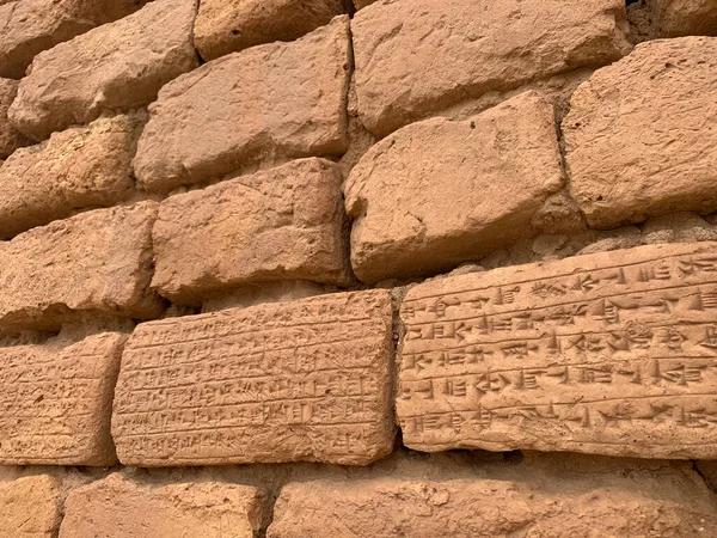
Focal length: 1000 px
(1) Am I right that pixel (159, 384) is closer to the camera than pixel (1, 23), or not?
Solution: yes
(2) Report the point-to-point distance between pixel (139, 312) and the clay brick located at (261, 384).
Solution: about 215 millimetres
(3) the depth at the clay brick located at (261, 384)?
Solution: about 995 millimetres
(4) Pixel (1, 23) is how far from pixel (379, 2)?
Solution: about 633 millimetres
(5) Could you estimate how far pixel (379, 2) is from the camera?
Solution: about 1092 millimetres
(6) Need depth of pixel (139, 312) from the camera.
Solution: about 1131 millimetres
